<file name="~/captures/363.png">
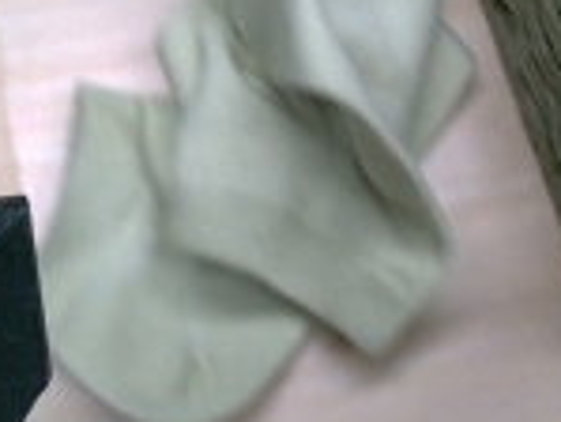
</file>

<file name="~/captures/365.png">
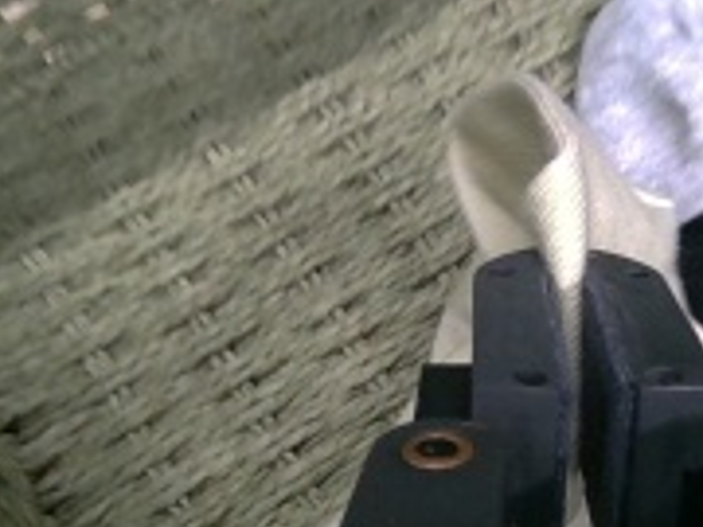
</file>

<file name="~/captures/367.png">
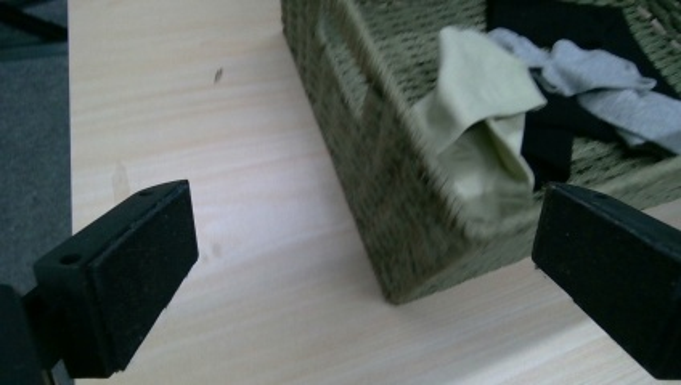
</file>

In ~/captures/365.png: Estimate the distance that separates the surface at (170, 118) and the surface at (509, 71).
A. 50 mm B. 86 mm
B
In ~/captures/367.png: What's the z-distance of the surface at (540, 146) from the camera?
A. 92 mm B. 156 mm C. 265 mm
C
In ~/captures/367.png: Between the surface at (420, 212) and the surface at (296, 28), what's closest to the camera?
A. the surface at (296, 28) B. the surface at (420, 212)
B
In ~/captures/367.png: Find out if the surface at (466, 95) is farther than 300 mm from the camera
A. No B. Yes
A
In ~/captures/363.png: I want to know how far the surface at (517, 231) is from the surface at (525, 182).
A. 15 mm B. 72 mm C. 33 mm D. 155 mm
A
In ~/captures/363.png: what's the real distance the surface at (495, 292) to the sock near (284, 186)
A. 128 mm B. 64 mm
B
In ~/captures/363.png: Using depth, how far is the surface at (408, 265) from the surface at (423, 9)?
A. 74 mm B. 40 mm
A
